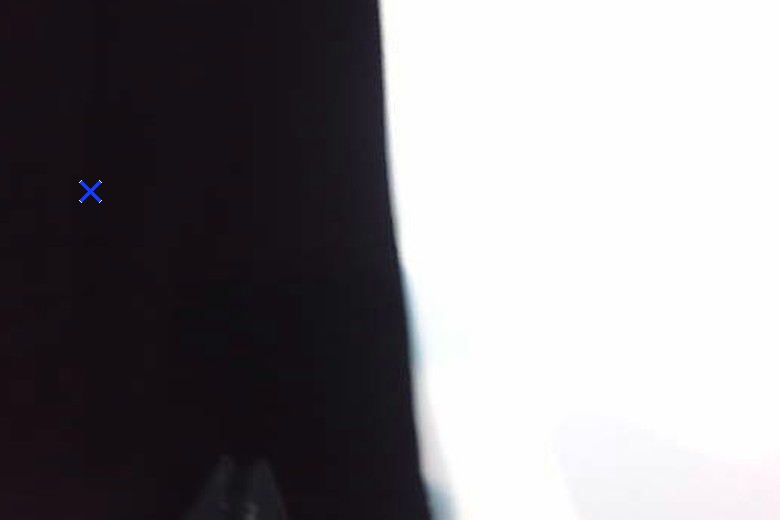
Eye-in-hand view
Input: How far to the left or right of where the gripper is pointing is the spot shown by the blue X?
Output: left: 6.9 centimetres
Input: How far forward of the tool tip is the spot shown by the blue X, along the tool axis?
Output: 14.3 centimetres
